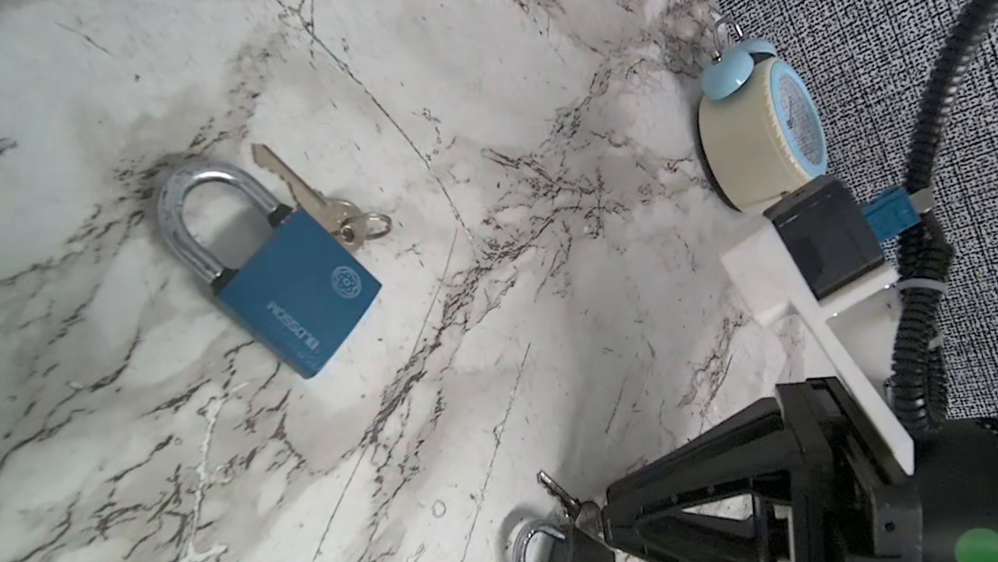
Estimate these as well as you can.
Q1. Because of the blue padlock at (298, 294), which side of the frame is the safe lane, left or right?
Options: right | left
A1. right

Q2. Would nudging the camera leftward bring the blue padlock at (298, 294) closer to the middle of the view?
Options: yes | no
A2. yes

